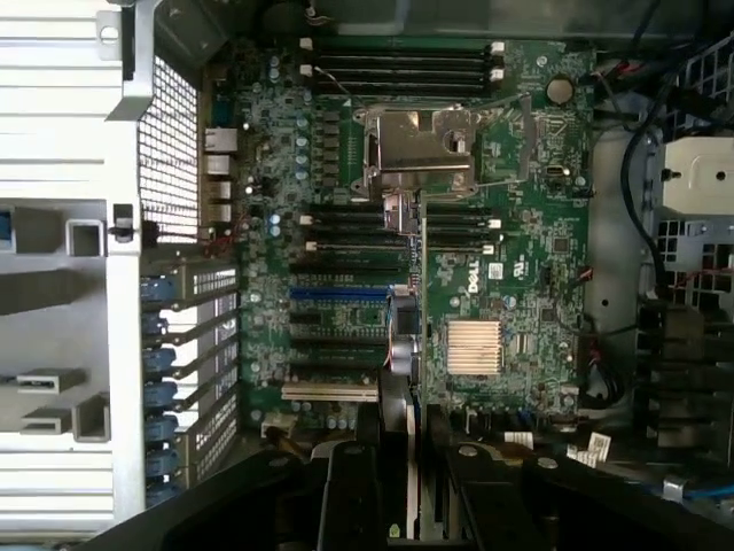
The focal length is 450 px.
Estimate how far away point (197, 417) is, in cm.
29.0
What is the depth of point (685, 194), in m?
0.280
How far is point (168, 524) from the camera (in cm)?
7.7
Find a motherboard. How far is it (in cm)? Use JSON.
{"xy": [348, 209], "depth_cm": 36.3}
